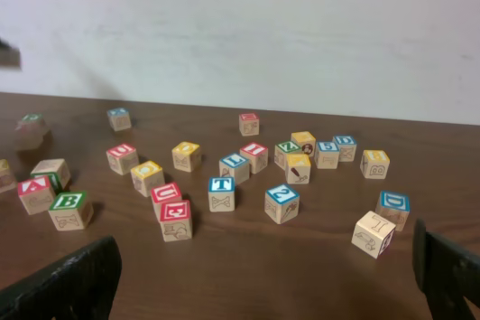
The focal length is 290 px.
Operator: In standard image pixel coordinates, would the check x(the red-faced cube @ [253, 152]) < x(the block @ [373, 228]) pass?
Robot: yes
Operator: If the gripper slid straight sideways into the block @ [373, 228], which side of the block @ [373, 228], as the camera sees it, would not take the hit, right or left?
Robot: right
